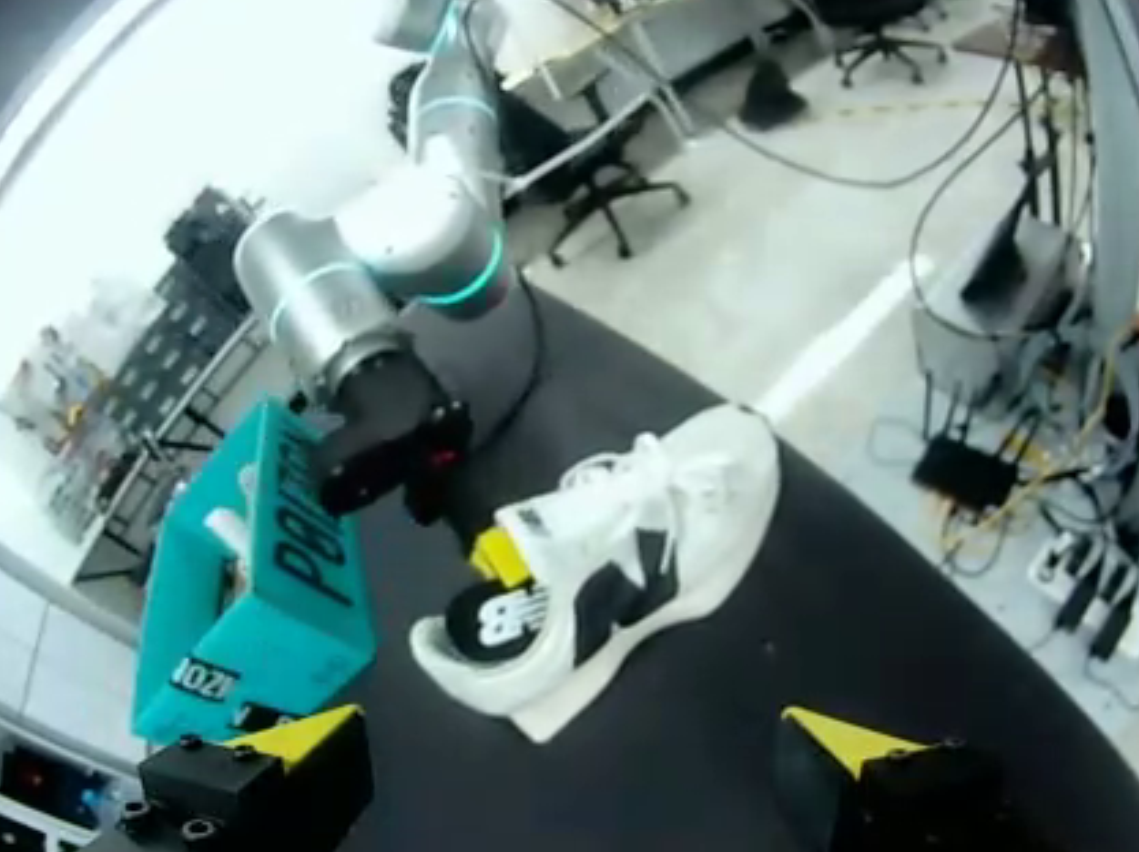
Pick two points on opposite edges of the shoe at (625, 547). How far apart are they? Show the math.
Actual size ≈ 28.0 cm
Endpoints: (444, 688), (772, 433)
Apparent size = sqrt((772 - 444)^2 + (688 - 433)^2) = 415 px
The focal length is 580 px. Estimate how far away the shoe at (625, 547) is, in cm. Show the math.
Distance from the camera = focal length * actual size / apparent size = 580 * 28.0 / 415 = 39.1 cm
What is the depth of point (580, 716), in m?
0.395
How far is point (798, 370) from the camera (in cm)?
144.4
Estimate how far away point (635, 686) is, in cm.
38.7
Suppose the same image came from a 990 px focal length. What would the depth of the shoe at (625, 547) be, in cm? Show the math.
Distance from the camera = focal length * actual size / apparent size = 990 * 28.0 / 415 = 66.8 cm
